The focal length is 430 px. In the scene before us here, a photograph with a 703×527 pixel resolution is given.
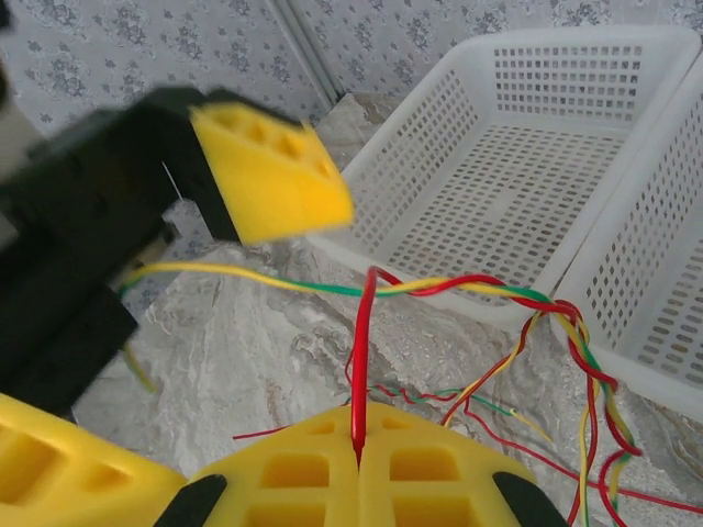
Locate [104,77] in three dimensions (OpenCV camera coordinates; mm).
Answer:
(-353, -266, 605)

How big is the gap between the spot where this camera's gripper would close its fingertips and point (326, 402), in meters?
0.37

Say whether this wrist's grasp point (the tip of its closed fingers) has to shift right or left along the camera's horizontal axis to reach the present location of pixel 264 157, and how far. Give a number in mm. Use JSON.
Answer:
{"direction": "left", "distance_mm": 31}

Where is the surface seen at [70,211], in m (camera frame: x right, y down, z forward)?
(-0.090, -0.017, 0.135)

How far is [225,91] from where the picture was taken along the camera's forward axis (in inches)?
6.37

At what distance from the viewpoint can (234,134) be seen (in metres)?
0.15

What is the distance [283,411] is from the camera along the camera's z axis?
0.46 m

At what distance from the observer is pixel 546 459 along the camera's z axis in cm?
32.1

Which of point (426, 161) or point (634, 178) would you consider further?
point (426, 161)

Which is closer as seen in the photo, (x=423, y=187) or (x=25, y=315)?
(x=25, y=315)

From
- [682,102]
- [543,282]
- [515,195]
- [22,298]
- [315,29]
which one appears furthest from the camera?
[315,29]

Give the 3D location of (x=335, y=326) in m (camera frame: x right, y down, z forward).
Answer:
(-0.020, 0.073, 0.498)

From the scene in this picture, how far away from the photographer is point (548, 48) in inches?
18.85

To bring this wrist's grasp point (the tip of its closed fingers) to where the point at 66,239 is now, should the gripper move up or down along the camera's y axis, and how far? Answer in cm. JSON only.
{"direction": "up", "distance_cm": 4.3}

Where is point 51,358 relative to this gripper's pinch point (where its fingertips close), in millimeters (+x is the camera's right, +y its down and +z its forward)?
(-96, -6, 41)

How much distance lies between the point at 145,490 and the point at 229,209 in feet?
0.37

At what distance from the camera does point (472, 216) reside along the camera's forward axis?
496 millimetres

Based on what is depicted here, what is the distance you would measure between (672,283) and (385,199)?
0.29 metres

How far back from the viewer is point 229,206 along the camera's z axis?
0.17 meters

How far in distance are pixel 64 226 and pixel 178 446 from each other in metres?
0.44

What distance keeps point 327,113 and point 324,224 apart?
701 millimetres

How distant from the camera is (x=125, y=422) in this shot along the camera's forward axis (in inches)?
21.97

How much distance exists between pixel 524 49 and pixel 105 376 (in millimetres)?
719

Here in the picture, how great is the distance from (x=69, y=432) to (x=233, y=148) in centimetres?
9.9

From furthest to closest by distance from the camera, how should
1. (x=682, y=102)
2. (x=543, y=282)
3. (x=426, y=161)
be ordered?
(x=426, y=161)
(x=682, y=102)
(x=543, y=282)

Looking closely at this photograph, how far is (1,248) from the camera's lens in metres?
0.12

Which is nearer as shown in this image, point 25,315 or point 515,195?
point 25,315
